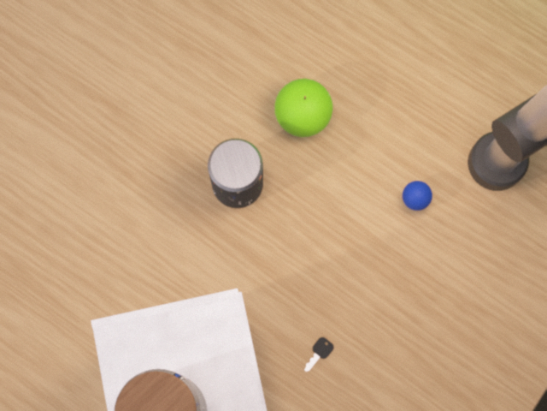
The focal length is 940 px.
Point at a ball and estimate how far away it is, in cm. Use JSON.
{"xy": [417, 195], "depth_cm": 131.8}
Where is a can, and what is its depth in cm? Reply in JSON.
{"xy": [236, 172], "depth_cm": 125.3}
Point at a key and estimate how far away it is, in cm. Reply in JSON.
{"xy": [320, 351], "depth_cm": 130.9}
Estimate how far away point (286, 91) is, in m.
1.324
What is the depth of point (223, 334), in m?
1.032
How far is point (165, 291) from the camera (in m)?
1.328
